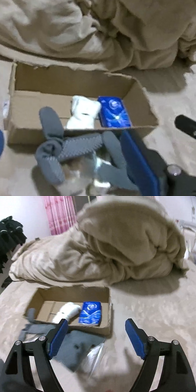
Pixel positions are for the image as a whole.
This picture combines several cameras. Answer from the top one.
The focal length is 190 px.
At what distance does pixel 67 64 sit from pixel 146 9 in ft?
0.738

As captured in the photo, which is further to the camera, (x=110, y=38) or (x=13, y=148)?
(x=110, y=38)

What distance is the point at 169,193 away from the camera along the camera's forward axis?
0.237 feet

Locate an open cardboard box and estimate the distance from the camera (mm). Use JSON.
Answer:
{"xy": [140, 105], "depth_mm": 392}

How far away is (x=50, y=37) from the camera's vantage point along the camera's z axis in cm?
38.9

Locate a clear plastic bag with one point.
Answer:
(89, 175)

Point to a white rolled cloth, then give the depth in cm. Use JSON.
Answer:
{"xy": [82, 115], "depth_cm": 31.9}

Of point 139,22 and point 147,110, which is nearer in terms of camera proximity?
point 147,110

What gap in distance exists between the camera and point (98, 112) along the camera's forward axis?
13.62 inches

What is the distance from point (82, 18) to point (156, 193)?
1.318ft

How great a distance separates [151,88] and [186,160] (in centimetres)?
23.1

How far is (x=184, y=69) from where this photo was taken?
77.4 cm

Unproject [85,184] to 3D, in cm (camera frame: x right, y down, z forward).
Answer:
(-1.3, 11.7, 23.9)

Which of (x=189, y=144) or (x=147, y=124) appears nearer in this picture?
(x=147, y=124)

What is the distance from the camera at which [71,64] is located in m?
0.453

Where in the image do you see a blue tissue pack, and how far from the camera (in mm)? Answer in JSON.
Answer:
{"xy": [114, 113], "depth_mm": 373}

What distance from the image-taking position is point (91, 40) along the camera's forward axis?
443 millimetres

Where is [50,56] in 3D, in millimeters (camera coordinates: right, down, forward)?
(-111, -96, 432)

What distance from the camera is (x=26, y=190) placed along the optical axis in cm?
22.8

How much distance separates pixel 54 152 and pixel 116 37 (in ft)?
1.269

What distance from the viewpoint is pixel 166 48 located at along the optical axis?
516 mm
